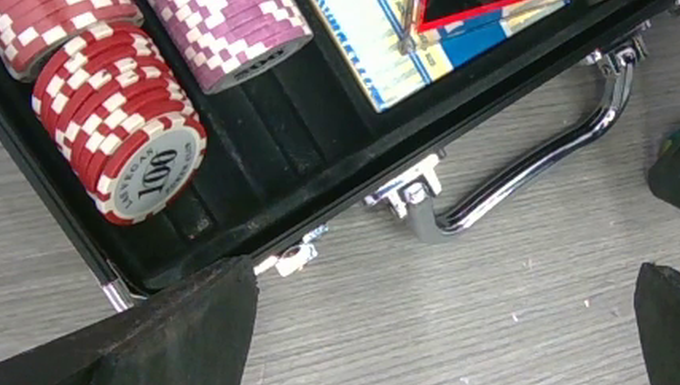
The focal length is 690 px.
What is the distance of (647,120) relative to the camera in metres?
0.293

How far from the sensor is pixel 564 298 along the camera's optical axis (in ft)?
0.920

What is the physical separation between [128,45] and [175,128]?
0.088 feet

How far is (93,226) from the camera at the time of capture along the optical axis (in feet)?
0.710

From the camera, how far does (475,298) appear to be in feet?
0.894

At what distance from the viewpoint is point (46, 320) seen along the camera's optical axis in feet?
0.793

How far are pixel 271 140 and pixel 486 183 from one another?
0.088 m

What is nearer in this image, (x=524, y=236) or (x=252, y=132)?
(x=252, y=132)

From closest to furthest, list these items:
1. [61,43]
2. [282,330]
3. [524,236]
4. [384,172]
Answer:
[61,43], [384,172], [282,330], [524,236]

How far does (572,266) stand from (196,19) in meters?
0.177

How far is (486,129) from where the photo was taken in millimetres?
277

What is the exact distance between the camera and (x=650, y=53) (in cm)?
29.6

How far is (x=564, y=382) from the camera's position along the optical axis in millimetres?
279

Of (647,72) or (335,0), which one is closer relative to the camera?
(335,0)

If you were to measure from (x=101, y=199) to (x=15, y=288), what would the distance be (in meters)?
0.055

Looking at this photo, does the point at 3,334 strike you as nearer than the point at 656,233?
Yes

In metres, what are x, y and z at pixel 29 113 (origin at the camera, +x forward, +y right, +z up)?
(0.216, -0.088, 0.023)

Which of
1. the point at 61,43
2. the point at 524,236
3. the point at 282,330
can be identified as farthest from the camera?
the point at 524,236

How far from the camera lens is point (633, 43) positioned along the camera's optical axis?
0.257 metres

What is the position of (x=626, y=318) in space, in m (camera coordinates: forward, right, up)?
(0.286, 0.126, -0.056)

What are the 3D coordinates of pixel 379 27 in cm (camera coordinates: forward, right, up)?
(23.8, 1.5, 5.7)

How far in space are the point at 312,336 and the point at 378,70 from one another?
0.100 m

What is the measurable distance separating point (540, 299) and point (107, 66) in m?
0.183
